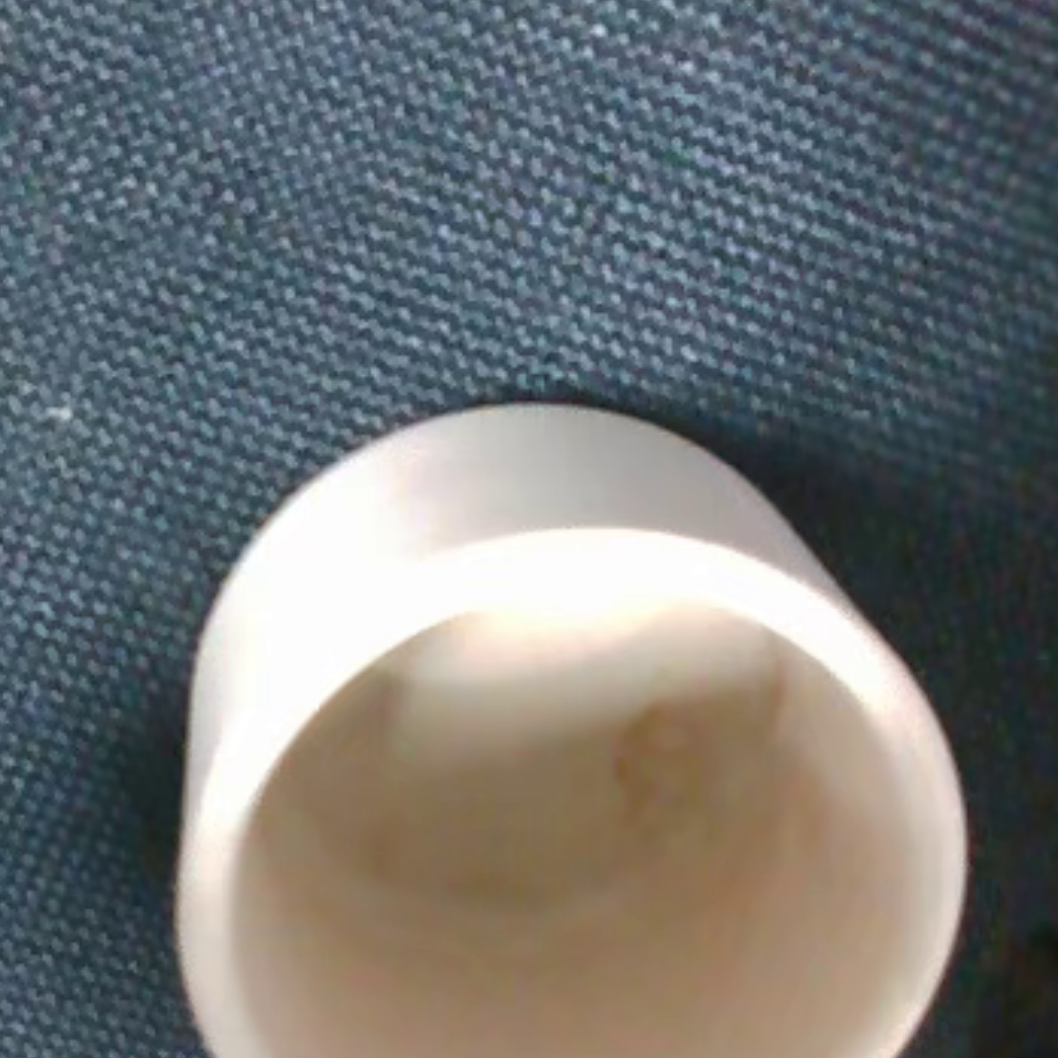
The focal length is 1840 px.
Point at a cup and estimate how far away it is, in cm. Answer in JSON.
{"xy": [573, 867], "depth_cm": 16.1}
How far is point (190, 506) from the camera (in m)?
0.154
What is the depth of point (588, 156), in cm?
14.4
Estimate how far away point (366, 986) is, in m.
0.147
